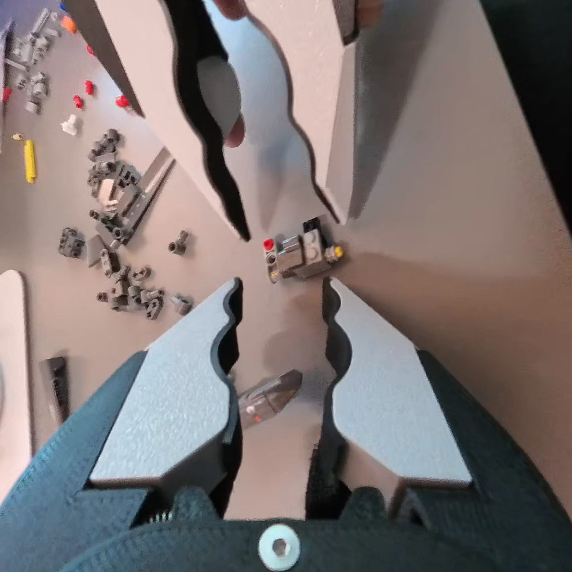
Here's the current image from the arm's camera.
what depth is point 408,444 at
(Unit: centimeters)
6.5

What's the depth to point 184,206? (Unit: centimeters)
22.2

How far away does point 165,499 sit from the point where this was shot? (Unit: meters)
0.060

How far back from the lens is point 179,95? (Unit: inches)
5.1

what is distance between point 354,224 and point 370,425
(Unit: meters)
0.111

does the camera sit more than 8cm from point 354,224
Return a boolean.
True

